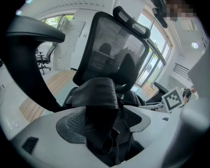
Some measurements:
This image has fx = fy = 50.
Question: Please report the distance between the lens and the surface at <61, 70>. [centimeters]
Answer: ~137.8 cm

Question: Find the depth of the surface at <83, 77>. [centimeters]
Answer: ~30.0 cm

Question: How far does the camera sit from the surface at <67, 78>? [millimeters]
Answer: ~1097 mm

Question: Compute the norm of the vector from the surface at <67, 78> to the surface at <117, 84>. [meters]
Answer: ~1.306 m

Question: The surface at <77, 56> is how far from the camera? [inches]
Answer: ~51.9 in

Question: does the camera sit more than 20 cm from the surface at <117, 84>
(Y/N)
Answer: Y

